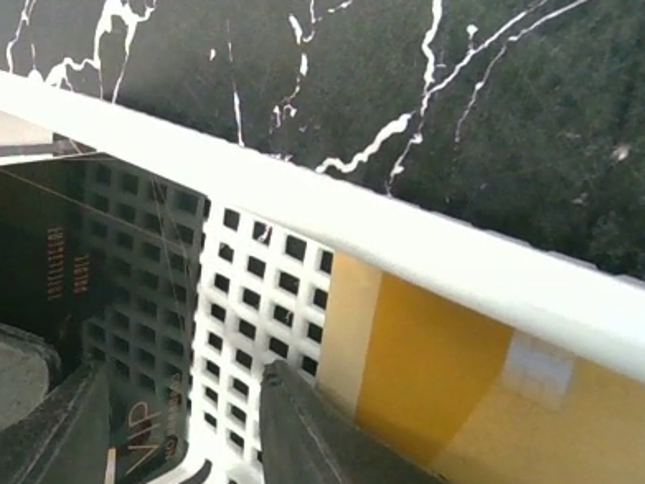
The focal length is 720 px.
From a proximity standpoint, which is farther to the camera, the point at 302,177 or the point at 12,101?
the point at 12,101

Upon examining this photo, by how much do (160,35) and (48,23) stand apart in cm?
5.5

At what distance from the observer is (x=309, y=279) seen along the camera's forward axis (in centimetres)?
14.1

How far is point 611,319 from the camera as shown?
76mm

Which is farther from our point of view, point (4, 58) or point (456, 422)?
point (4, 58)

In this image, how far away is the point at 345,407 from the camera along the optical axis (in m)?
0.137

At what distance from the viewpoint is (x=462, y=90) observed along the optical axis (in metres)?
0.120

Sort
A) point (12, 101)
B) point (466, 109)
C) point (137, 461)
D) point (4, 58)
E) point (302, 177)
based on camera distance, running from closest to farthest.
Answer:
point (302, 177) → point (466, 109) → point (12, 101) → point (137, 461) → point (4, 58)

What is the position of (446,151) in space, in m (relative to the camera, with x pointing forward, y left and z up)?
(0.123, -0.019, 0.015)

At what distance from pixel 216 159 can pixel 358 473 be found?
4.9cm

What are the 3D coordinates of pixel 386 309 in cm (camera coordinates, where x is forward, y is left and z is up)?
(12.7, -1.1, -1.2)

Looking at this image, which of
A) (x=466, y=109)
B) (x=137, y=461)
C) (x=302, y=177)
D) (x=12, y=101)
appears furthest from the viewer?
(x=137, y=461)

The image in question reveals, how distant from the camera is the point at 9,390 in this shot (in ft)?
0.386

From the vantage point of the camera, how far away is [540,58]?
11.1cm

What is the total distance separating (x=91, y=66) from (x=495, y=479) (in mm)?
143

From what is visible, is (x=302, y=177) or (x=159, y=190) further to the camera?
(x=159, y=190)

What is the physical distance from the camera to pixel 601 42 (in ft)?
0.346

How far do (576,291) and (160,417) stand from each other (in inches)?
4.60

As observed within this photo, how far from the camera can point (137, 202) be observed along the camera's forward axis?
0.500ft

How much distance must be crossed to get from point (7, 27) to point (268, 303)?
0.138 metres

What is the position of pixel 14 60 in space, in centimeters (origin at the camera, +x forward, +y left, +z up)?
(21.8, 9.8, 5.9)

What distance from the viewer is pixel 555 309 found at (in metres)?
0.079
